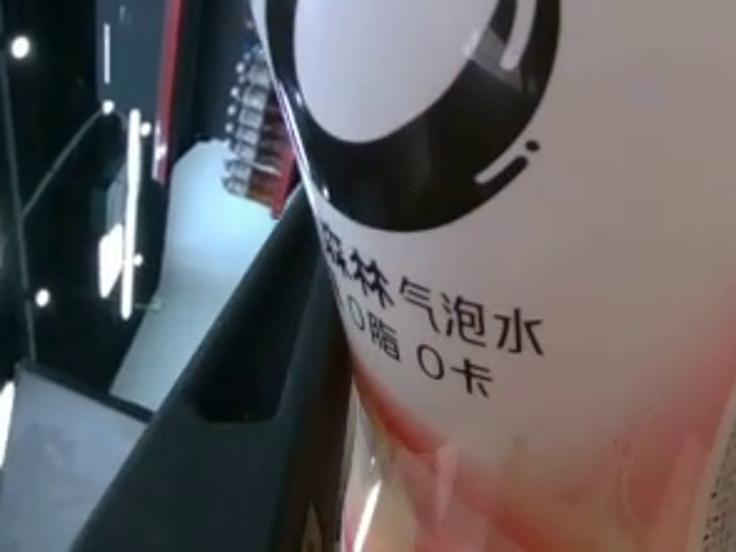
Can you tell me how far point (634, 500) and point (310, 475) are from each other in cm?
3.3

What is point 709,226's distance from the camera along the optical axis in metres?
0.060

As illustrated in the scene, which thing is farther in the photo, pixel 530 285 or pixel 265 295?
pixel 265 295

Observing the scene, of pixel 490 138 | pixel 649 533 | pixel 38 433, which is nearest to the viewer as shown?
pixel 490 138

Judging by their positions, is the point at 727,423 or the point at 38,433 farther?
the point at 38,433

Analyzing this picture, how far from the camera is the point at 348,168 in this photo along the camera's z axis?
0.227ft

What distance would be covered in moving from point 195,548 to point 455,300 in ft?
0.097

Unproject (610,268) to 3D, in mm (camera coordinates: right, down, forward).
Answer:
(19, 0, 64)

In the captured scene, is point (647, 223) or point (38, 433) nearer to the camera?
point (647, 223)

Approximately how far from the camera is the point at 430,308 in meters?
0.074

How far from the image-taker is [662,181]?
58 millimetres

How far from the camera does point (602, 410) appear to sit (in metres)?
0.074

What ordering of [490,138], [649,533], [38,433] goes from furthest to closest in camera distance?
[38,433] → [649,533] → [490,138]

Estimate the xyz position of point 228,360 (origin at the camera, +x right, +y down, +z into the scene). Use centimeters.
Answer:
(-1.5, 0.9, 9.2)

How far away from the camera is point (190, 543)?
0.074 meters

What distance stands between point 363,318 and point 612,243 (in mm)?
29

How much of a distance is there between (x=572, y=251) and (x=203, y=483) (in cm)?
4.0

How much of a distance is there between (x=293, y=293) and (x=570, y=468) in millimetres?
39

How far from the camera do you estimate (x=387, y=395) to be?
0.087m

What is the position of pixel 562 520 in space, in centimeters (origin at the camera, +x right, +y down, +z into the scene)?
(2.0, 2.6, 8.5)

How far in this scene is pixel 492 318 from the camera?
7.1 cm

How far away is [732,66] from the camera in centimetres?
5.1

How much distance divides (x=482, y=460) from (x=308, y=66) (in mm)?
43
